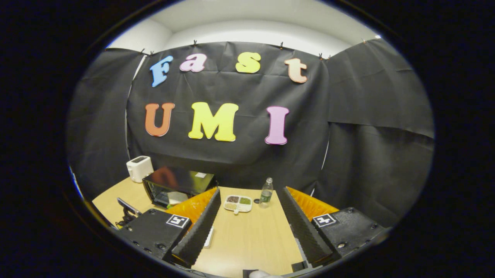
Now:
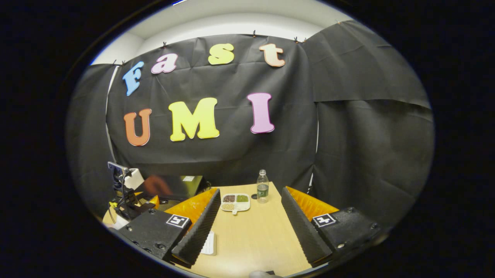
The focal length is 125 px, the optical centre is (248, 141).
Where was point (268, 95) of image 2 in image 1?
[286, 110]
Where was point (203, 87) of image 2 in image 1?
[227, 92]
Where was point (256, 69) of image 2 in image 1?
[279, 82]
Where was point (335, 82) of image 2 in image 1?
[351, 105]
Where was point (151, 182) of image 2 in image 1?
[159, 172]
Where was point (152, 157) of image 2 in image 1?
[166, 149]
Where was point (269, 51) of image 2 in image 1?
[293, 66]
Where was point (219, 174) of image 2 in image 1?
[227, 175]
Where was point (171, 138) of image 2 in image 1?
[189, 135]
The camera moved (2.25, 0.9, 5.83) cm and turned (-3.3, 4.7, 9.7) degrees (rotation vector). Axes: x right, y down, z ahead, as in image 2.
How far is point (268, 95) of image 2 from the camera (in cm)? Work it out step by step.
Match in image 1: (286, 110)
Lens distortion: too large to triangulate
Estimated depth: about 77.0 cm
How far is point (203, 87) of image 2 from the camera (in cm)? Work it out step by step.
Match in image 1: (227, 92)
Lens distortion: too large to triangulate
Estimated depth: about 71.9 cm
